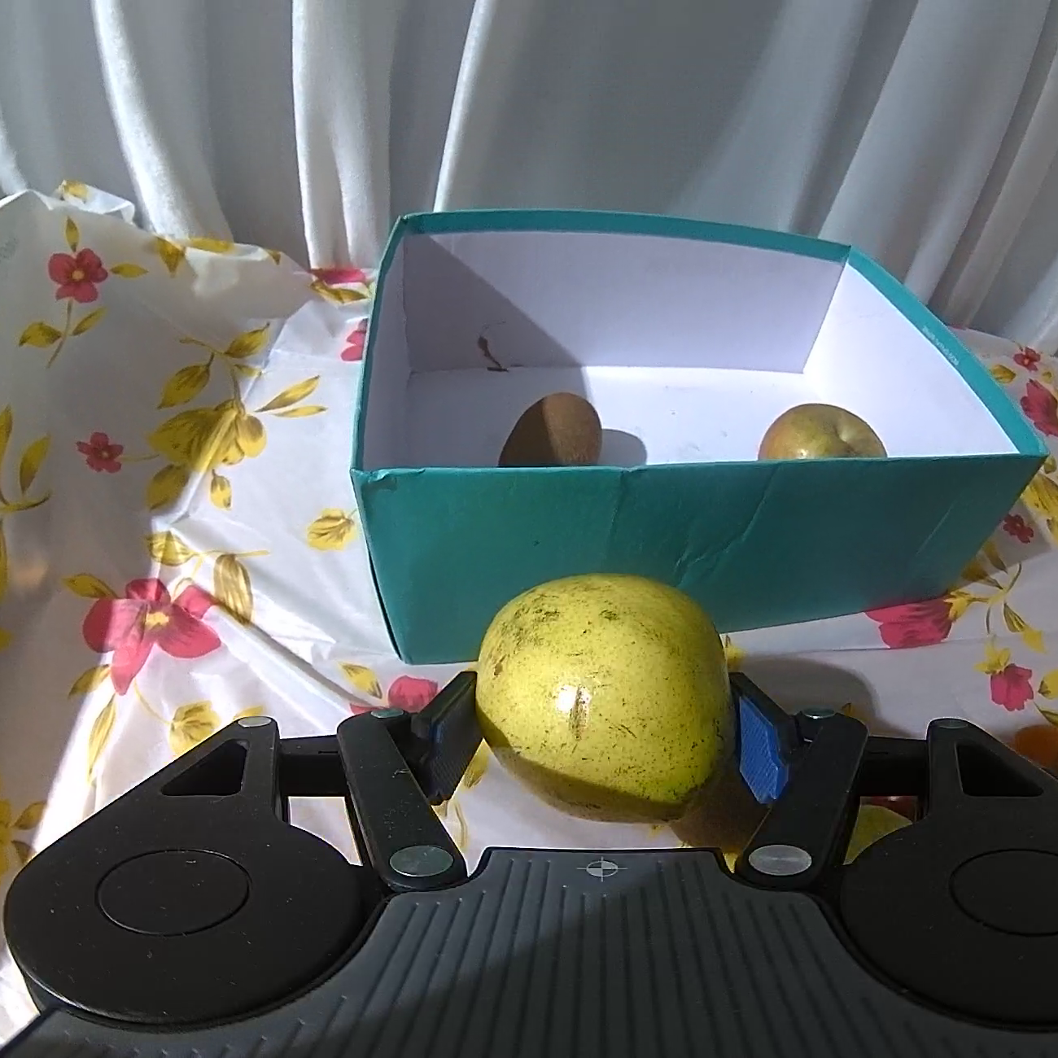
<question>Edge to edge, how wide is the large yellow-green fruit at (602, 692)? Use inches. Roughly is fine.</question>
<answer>2 inches wide.</answer>
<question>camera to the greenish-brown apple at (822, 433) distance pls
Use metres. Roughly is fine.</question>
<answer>It's about 0.28 metres away.</answer>
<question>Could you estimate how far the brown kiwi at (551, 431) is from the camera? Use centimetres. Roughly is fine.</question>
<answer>I'd say 28 centimetres.</answer>
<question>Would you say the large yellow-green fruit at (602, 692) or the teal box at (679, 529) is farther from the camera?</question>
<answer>That would be the teal box.</answer>
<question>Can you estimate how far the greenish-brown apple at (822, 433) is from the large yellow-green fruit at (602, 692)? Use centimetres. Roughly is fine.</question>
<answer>22 centimetres or so.</answer>
